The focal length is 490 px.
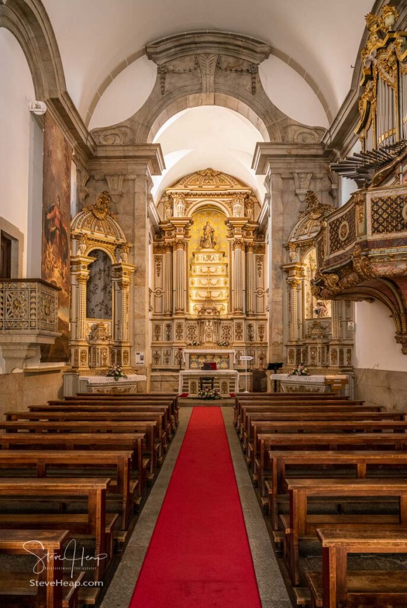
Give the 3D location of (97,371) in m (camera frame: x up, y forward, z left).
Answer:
(-1.76, 12.71, 2.74)

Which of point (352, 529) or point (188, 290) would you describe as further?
point (188, 290)

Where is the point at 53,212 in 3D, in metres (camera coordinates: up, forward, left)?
(1.96, 10.59, 3.24)

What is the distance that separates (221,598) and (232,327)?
15301mm

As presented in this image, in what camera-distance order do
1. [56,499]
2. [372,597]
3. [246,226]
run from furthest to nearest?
[246,226]
[56,499]
[372,597]

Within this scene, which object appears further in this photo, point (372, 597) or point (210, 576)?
point (210, 576)

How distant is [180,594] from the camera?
3061 mm

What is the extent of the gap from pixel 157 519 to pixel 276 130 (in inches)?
482

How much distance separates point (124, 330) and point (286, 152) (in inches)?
267

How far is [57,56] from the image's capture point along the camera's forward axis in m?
10.3

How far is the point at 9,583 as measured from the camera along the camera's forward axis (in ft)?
8.23

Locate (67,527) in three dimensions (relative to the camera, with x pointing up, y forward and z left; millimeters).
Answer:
(-1509, 3318, 920)

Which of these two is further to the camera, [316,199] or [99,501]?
[316,199]

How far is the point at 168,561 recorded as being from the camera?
139 inches

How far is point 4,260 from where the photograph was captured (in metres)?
8.88

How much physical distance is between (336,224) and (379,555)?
5.23m

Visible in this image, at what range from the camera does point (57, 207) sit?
35.9 feet

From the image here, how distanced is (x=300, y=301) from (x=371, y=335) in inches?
129

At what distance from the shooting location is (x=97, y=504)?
10.5ft

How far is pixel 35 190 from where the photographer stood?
10.0m

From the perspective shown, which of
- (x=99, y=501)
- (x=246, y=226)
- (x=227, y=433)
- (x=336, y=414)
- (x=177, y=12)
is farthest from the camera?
(x=246, y=226)

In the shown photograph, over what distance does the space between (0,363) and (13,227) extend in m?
2.55

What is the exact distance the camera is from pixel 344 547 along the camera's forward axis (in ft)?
7.63
